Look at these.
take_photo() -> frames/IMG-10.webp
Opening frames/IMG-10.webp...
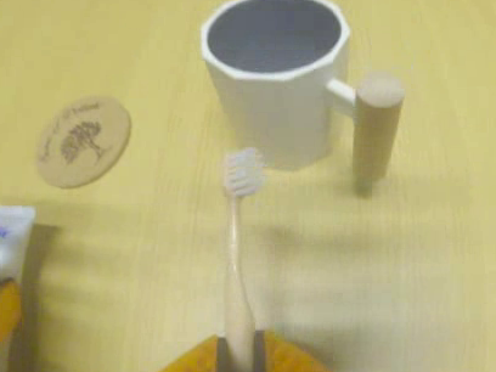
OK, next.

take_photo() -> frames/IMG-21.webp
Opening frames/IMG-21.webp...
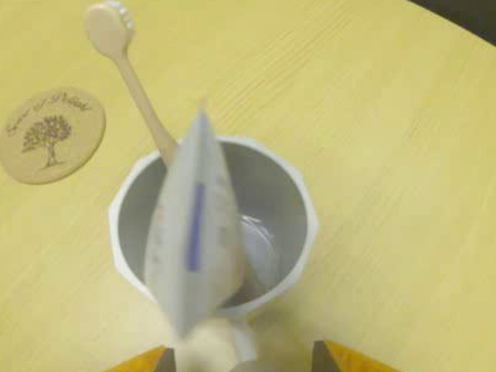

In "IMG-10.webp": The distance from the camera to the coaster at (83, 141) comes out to 12.6 inches.
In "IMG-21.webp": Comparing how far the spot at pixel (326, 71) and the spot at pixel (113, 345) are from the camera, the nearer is the spot at pixel (113, 345).
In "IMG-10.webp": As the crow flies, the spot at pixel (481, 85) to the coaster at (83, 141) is 13.8 inches.
